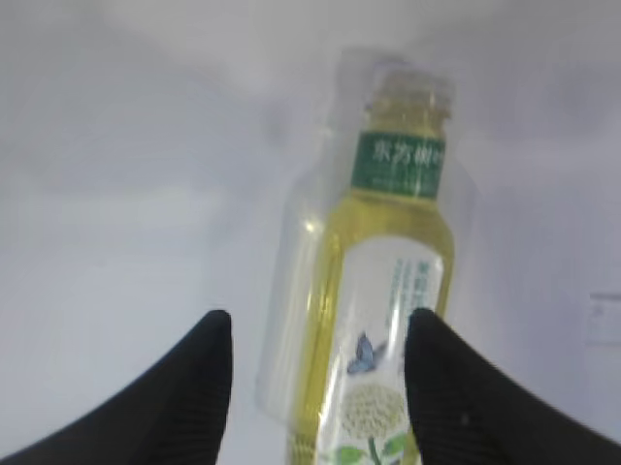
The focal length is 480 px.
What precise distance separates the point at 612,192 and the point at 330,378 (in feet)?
0.617

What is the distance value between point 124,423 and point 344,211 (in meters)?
0.152

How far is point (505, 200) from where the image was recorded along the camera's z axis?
261mm

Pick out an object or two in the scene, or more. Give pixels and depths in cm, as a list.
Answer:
- white worktop (126, 194): 24.6 cm
- bottle (388, 290): 19.9 cm

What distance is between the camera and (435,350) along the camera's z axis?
0.316 feet

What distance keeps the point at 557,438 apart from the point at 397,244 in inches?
5.18

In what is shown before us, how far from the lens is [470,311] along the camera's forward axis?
0.876 feet

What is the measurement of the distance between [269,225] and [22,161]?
127mm

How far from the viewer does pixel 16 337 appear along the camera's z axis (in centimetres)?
25.1

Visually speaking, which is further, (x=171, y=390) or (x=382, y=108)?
(x=382, y=108)

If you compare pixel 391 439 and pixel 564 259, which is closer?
pixel 391 439

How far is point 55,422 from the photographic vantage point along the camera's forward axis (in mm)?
257

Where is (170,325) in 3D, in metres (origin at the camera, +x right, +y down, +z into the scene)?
(-0.075, 0.058, 0.255)

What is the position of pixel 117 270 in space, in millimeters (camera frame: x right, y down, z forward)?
(-100, 28, 250)

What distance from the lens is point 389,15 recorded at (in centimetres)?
24.6

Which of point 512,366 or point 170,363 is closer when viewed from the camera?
point 170,363

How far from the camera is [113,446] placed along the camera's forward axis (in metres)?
0.065

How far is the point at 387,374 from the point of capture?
20.3cm
